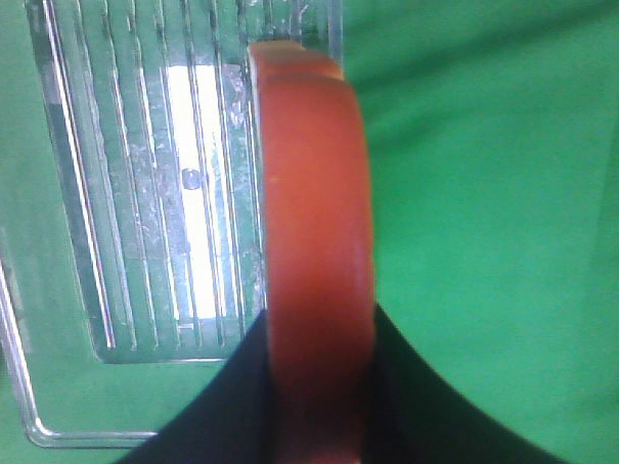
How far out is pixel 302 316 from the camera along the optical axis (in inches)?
3.22

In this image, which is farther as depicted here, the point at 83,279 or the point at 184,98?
the point at 83,279

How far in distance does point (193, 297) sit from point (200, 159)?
6.8 centimetres

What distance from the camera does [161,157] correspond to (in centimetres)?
22.5

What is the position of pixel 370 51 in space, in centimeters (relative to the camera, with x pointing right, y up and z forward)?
(2.5, 7.4, 20.7)

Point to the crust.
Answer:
(315, 241)

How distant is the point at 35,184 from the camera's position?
232 millimetres

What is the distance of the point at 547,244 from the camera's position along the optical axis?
23.3 centimetres

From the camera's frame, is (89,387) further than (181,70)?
Yes

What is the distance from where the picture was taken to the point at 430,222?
0.23 metres

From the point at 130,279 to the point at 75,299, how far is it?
30 millimetres

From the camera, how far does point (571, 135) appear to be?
0.709 ft

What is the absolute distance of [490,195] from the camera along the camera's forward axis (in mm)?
226

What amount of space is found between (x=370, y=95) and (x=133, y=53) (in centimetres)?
10.0

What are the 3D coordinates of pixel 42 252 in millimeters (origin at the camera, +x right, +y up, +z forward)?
(-125, -10, 243)

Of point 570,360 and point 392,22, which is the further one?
point 570,360

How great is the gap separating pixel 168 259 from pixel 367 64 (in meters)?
0.13

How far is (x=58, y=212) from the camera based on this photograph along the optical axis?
0.773ft
